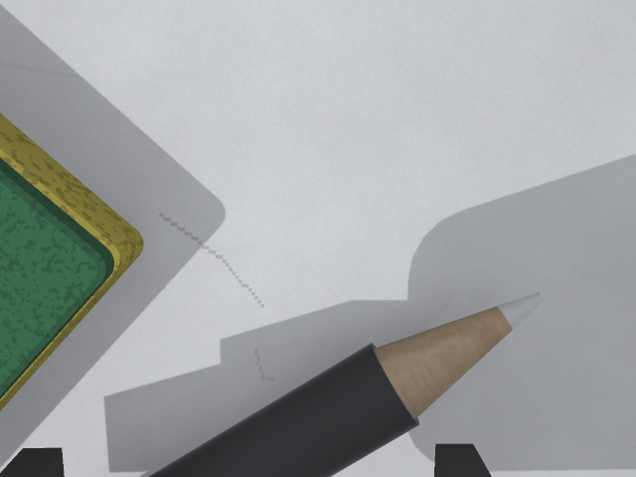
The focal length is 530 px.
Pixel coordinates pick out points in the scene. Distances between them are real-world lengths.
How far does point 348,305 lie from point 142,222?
4.6 cm

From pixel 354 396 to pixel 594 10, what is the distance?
8.9cm

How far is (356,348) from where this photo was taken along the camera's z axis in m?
0.117

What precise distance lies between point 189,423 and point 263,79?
0.076 m

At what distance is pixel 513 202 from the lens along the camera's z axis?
0.367 ft

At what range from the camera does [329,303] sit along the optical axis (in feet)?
0.376

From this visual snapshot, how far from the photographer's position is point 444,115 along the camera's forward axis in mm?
108

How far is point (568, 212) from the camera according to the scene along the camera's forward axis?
11.3 cm

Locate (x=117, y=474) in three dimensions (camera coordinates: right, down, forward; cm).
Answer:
(-4.5, 5.3, 12.0)

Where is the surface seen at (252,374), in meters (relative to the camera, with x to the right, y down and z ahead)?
(-0.014, 0.030, 0.117)

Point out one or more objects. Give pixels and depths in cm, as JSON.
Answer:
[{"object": "marker", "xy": [353, 402], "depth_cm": 10.0}]

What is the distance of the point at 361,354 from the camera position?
10.6 cm

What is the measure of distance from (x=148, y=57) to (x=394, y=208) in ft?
0.188

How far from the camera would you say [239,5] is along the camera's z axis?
103 mm

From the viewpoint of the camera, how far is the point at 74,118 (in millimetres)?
106
